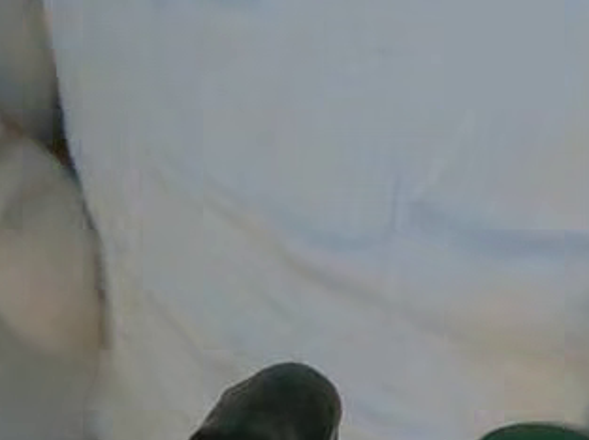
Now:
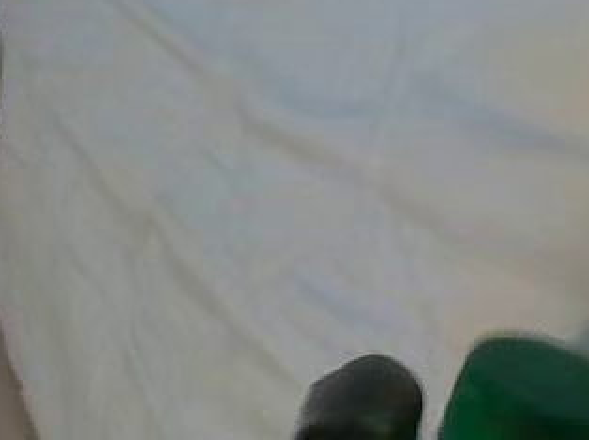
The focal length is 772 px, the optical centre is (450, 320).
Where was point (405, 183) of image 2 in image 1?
[417, 297]
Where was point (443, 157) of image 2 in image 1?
[440, 268]
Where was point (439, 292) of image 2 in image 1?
[463, 391]
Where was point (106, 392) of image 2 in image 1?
out of view
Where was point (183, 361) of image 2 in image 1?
out of view
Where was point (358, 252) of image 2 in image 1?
[394, 367]
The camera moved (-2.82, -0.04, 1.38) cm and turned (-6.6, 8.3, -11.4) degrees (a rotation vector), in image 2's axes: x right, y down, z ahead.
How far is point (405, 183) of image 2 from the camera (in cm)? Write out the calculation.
Match in image 1: (417, 297)
Lens distortion: small
Corrected for the turn = (417, 297) rotated by (6.6, -8.3, 11.4) degrees = (318, 189)
Parallax in x = 318 - 405 = -87 px
Pixels from centre = 318 - 450 = -132 px
Depth = (focal length * move right - pixels from centre * move ahead) / parallax = (772 * (-2.82) - (-132) * 1.38) / (-87) = (-2177.04 - (-182.16)) / (-87) = -1994.88 / (-87) = 22.9 cm
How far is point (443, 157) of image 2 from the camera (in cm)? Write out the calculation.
Match in image 1: (440, 268)
Lens distortion: small
Corrected for the turn = (440, 268) rotated by (6.6, -8.3, 11.4) degrees = (347, 165)
Parallax in x = 347 - 443 = -96 px
Pixels from centre = 347 - 450 = -103 px
Depth = (focal length * move right - pixels from centre * move ahead) / parallax = (772 * (-2.82) - (-103) * 1.38) / (-96) = (-2177.04 - (-142.14)) / (-96) = -2034.9 / (-96) = 21.2 cm
